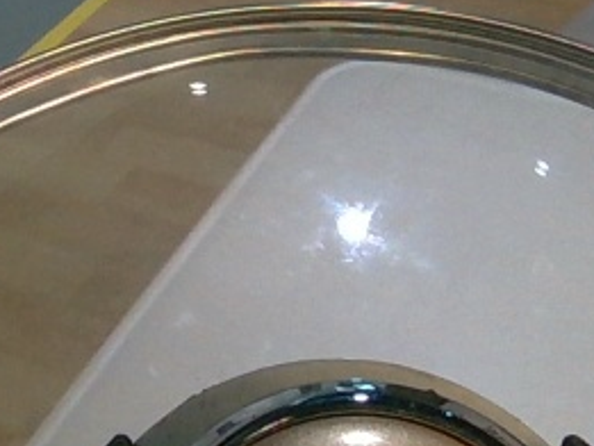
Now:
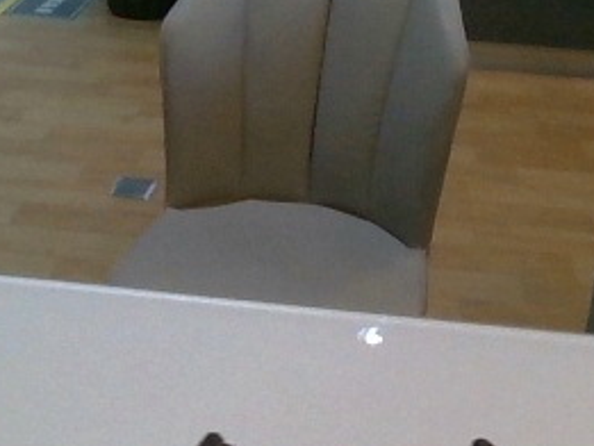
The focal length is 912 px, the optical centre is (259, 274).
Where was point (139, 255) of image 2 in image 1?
hidden
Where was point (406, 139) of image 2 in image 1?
out of view
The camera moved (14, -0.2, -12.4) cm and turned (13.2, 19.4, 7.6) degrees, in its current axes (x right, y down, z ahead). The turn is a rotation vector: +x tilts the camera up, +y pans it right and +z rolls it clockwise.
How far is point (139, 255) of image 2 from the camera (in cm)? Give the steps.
Same point in image 1: hidden, so can't triangulate
Estimated depth ≈ 141.8 cm
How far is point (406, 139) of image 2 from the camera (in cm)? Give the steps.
Same point in image 1: out of view, so can't triangulate
Estimated depth ≈ 138.7 cm
